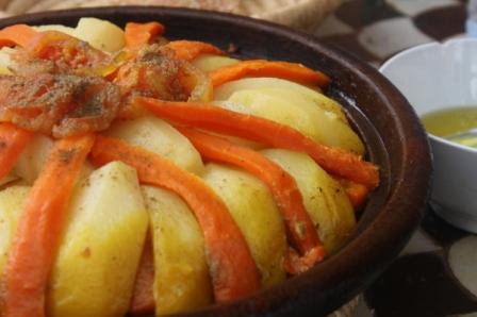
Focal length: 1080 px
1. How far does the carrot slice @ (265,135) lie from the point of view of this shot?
0.52 m.
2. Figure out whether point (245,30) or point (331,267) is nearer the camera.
Point (331,267).
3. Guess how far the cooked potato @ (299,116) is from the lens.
0.54 m.
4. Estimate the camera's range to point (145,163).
0.49 m.
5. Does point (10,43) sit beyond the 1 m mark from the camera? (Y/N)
N.
